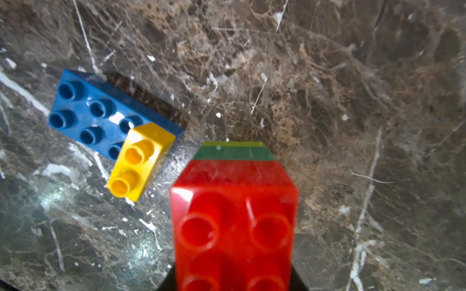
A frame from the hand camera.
Operator: find the forward offset of the blue brick at [93, 110] from the fingertips along the gripper's pointing direction
Options: 0.011 metres | 0.021 metres
Robot: 0.021 metres
Operator: How far is the yellow brick at [141, 161] from the end of the gripper fingers?
Options: 0.031 metres | 0.015 metres | 0.064 metres
Robot: 0.064 metres
Operator: How far left or right should I steer the arm to line up with the blue brick at [93, 110]?
Options: right 0.075 metres | left 0.075 metres
Robot: left 0.075 metres
